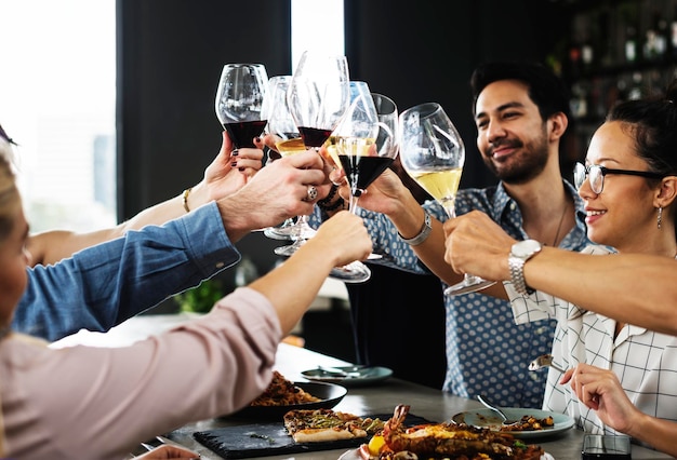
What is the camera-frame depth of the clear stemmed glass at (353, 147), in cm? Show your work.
Opposite edges: (356, 81), (344, 282)
Physical span across the line of sight ~ 36.1 cm
Apparent span = sqrt((356 - 344)**2 + (282 - 81)**2) = 201 px
Focal length ~ 890 px
Distance from the camera = focal length * physical span / apparent span = 890 * 36.1 / 201 = 159.8 cm
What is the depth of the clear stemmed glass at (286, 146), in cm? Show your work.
Opposite edges: (286, 75), (285, 240)
Physical span across the line of sight ~ 33.5 cm
Apparent span = sqrt((286 - 285)**2 + (240 - 75)**2) = 165 px
Distance from the camera = focal length * physical span / apparent span = 890 * 33.5 / 165 = 180.7 cm
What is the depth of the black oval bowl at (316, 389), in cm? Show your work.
Opposite edges: (222, 418), (347, 390)
Physical span across the line of sight ~ 29.7 cm
Apparent span = sqrt((347 - 222)**2 + (418 - 390)**2) = 128 px
Distance from the camera = focal length * physical span / apparent span = 890 * 29.7 / 128 = 206.5 cm
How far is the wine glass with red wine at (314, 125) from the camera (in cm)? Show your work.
Opposite edges: (314, 49), (299, 247)
Physical span across the line of sight ~ 35.2 cm
Apparent span = sqrt((314 - 299)**2 + (247 - 49)**2) = 199 px
Distance from the camera = focal length * physical span / apparent span = 890 * 35.2 / 199 = 157.4 cm
